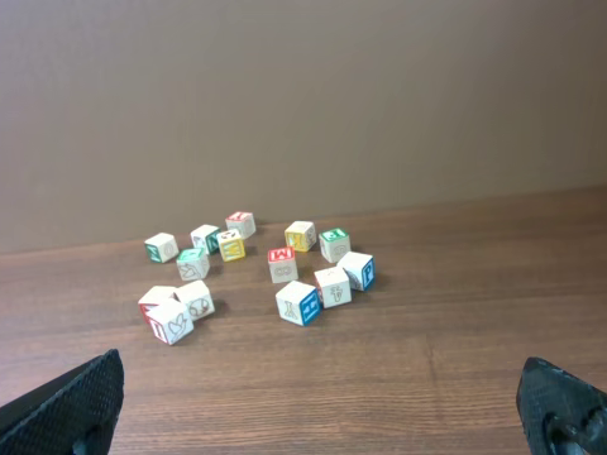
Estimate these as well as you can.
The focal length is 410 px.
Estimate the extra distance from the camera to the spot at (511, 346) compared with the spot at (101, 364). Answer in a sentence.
Taking the spot at (101, 364) as the reference, the spot at (511, 346) is farther away by 9.8 inches.

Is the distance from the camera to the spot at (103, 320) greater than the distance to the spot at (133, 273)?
Nope.

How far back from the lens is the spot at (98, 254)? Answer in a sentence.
Seen from the camera, the spot at (98, 254) lies at a depth of 25.3 inches.

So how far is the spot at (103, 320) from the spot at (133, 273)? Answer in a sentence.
From the spot at (103, 320) to the spot at (133, 273) it is 4.0 inches.

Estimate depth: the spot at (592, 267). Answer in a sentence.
The spot at (592, 267) has a depth from the camera of 16.4 inches.

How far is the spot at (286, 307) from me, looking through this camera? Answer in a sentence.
The distance from the camera to the spot at (286, 307) is 16.2 inches.

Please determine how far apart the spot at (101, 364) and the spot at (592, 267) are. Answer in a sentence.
The real-world distance between the spot at (101, 364) and the spot at (592, 267) is approximately 18.8 inches.

